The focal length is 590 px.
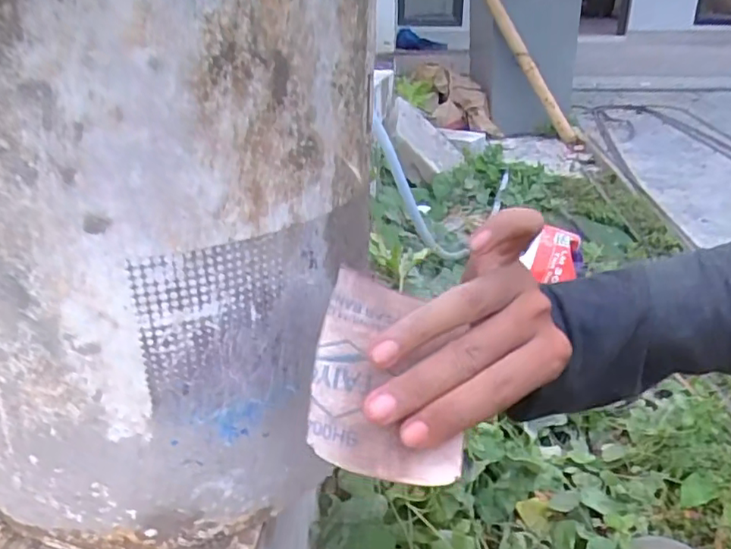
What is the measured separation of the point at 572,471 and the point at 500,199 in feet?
3.999

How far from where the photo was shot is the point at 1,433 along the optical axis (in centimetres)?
30.2

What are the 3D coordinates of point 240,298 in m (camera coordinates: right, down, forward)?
(-0.060, 0.011, 0.285)

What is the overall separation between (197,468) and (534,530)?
608 mm

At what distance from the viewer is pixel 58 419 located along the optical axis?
28.9 cm

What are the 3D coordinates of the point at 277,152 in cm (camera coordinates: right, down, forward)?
(-4.0, -5.5, 26.9)

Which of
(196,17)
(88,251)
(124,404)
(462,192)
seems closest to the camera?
(196,17)

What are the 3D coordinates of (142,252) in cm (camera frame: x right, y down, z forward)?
(-9.6, -0.9, 25.6)

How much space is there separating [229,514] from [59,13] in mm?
263

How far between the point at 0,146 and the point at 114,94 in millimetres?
49

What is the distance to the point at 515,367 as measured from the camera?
0.899 feet

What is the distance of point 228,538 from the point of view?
34.1 cm

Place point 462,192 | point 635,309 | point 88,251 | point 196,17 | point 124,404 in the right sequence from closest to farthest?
point 196,17
point 88,251
point 124,404
point 635,309
point 462,192

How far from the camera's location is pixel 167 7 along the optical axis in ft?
0.728

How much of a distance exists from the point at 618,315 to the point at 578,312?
0.028m

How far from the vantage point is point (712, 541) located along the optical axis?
0.747 metres

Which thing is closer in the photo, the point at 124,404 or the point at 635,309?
the point at 124,404

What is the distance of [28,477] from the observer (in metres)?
0.313

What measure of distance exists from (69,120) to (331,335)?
0.465 feet

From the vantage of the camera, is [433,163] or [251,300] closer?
[251,300]

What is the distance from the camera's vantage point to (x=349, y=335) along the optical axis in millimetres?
286

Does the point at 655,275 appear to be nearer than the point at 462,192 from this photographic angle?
Yes

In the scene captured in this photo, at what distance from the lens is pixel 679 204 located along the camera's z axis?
6.542ft
